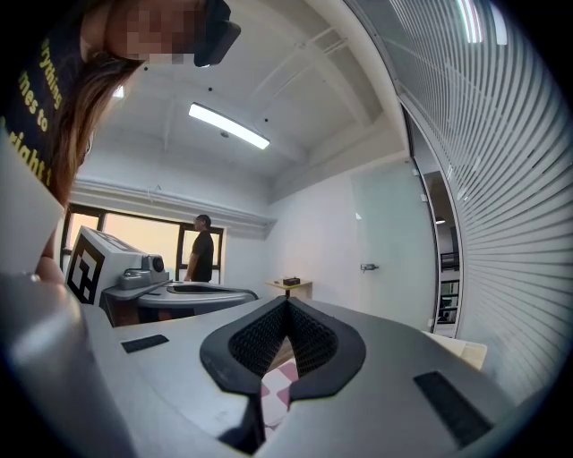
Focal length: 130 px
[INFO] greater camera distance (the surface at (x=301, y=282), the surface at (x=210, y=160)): The surface at (x=210, y=160)
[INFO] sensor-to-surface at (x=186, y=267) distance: 2.35 meters
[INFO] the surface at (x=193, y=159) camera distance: 2.38 meters
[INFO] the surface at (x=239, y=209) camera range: 2.68 meters
